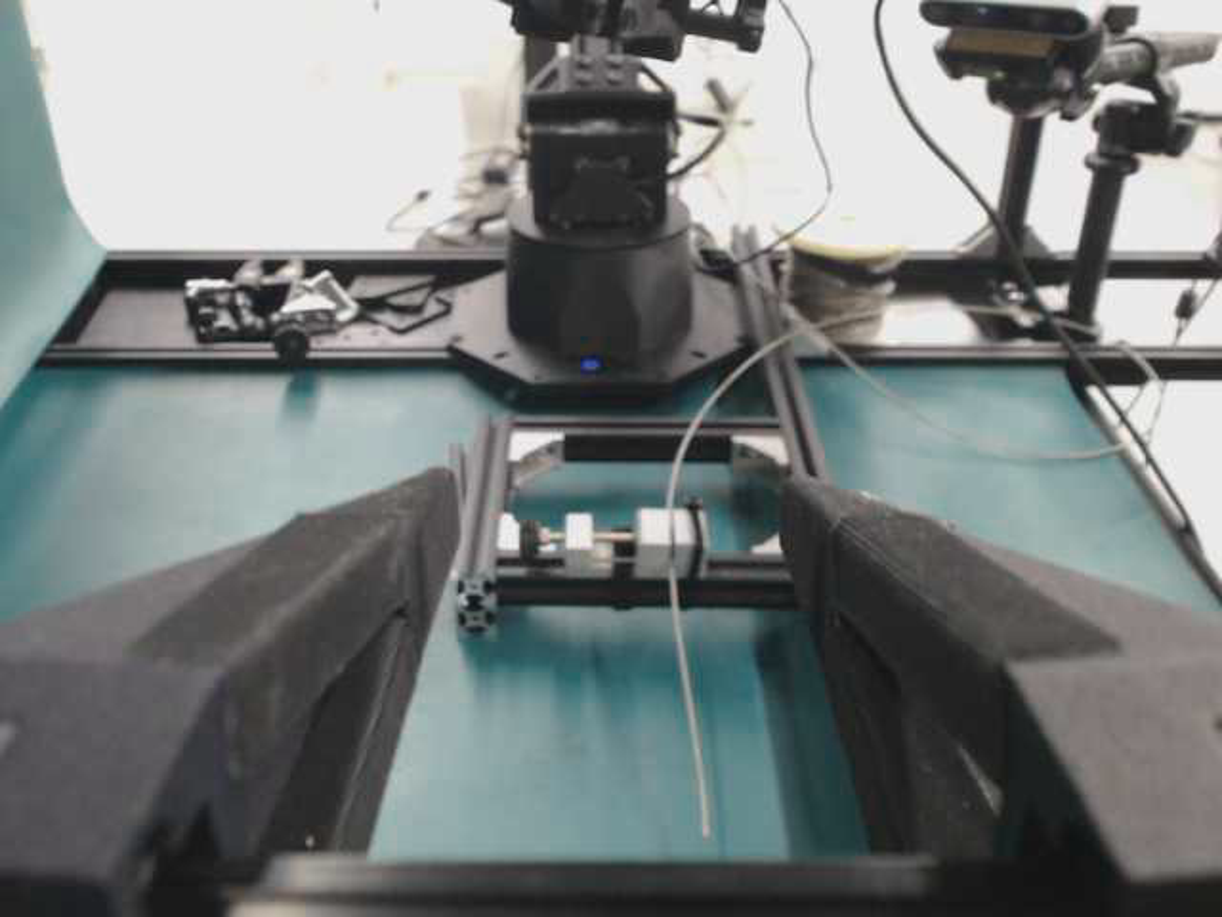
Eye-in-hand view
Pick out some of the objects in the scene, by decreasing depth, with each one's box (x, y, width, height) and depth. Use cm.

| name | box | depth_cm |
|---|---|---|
| rope spool | [787, 239, 120, 105] | 86.1 |
| silver metal bracket | [731, 434, 59, 44] | 67.2 |
| silver metal bracket | [508, 430, 57, 61] | 66.4 |

